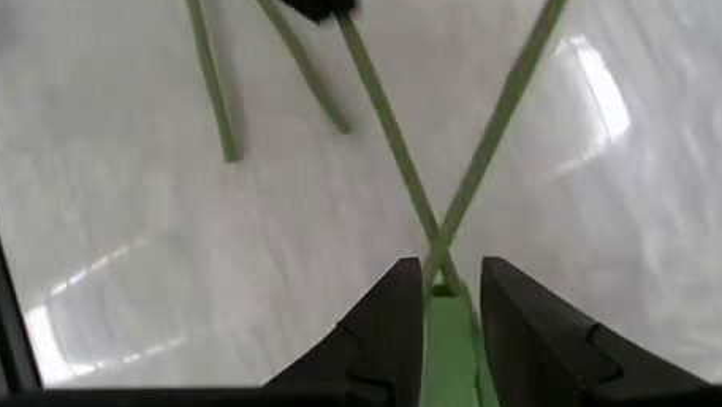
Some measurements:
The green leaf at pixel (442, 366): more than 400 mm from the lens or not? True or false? false
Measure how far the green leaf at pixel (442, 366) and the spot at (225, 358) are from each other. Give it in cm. around 8.4 cm
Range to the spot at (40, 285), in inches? around 8.9 in
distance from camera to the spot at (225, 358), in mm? around 203 mm
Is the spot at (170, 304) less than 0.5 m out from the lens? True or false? true
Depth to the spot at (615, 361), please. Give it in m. around 0.061 m
